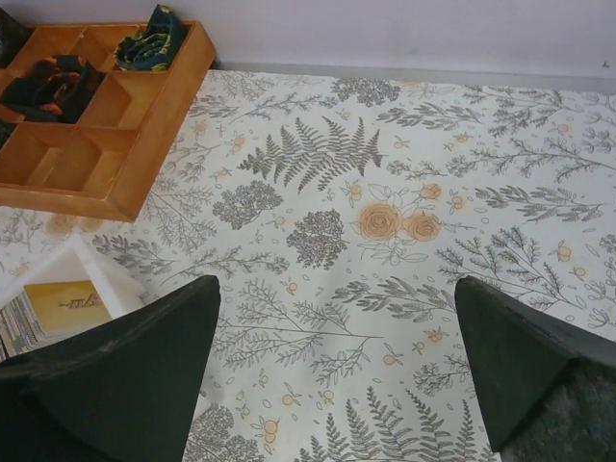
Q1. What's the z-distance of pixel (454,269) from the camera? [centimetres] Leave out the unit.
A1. 34.9

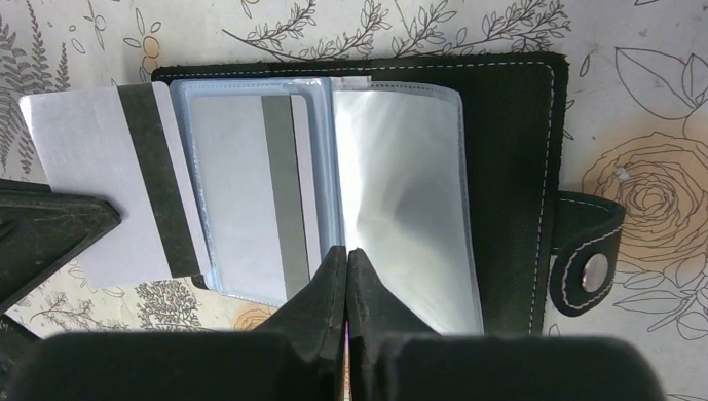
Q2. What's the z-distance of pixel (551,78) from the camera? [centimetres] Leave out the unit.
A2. 12.8

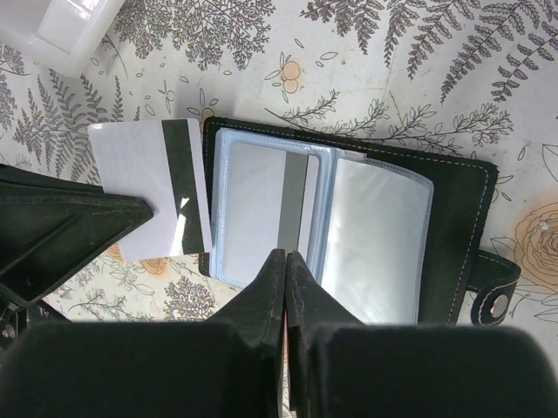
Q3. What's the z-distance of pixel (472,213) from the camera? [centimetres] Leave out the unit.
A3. 16.8

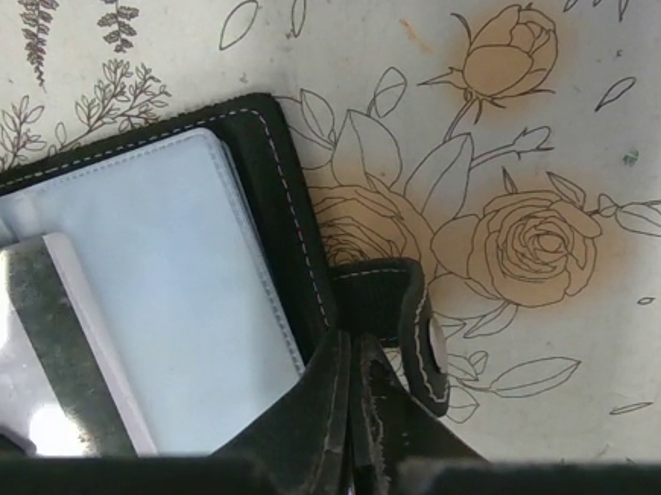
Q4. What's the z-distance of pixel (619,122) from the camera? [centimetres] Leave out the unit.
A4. 12.6

